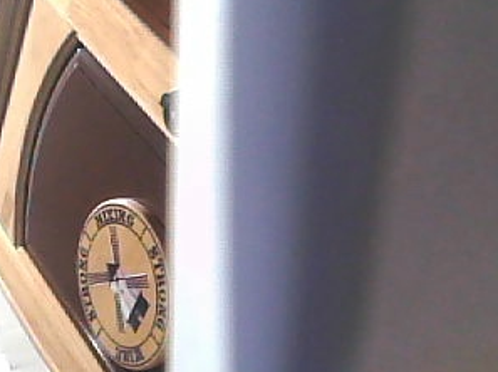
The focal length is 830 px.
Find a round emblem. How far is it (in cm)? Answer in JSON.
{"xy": [126, 284], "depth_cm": 74.0}
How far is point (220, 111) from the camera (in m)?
0.064
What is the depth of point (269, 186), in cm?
7.8
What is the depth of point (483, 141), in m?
0.304
